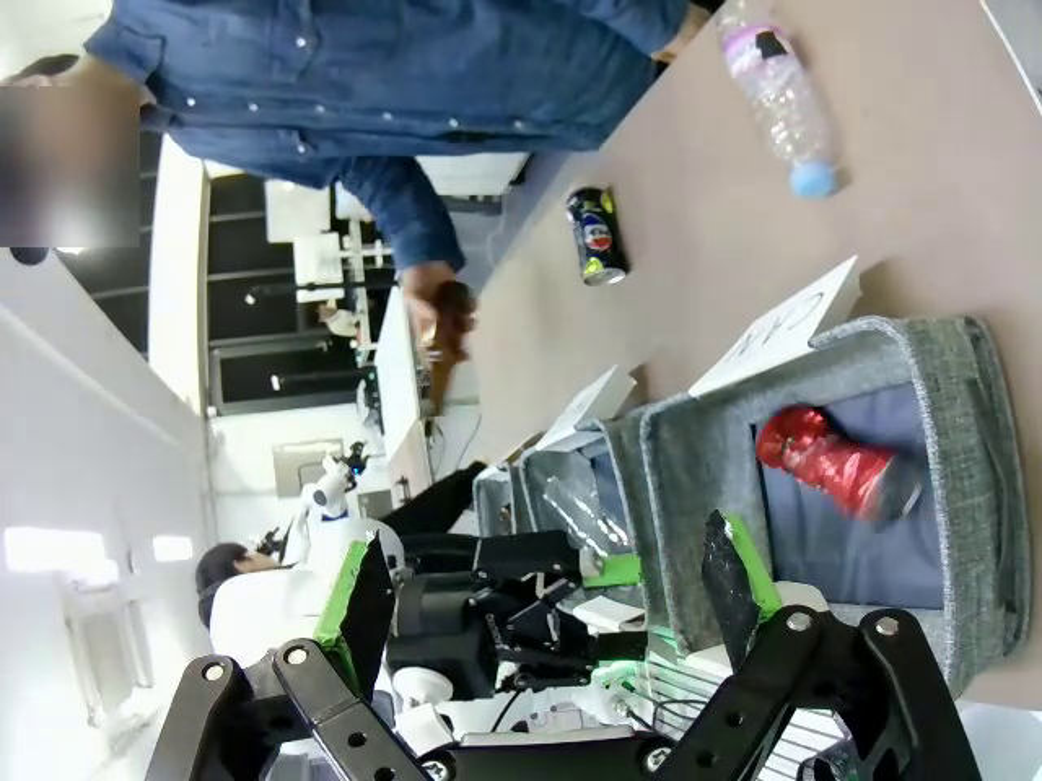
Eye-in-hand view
(1) What would a ruler say the black can located at (591,207) is, lengthwise? Reply in plain English.
Solution: About 5 inches.
(2) What gripper opening do I need for the black can located at (591,207)? Reply in plain English.
Solution: I'd estimate 2 inches.
(3) what depth is the black can located at (591,207) at
Reply in plain English.
Solution: Estimated at 27 inches.
